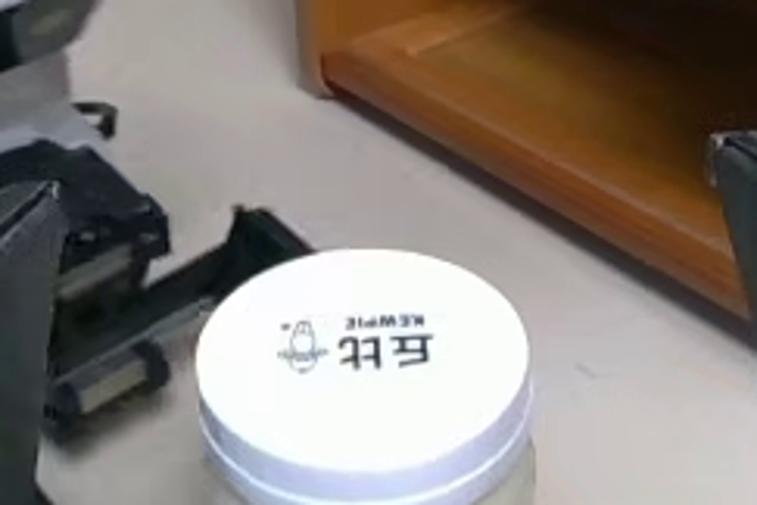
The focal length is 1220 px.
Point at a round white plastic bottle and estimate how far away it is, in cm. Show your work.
Pixel: (362, 375)
Opposite edges: (214, 465), (528, 438)
Apparent size = √((528 - 214)² + (465 - 438)²) = 315 px
Physical size ≈ 4.7 cm
Distance from the camera = focal length × physical size / apparent size = 1220 × 4.7 / 315 = 18.2 cm
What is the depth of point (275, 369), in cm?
18.8
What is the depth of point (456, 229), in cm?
38.4
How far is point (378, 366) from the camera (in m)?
0.18
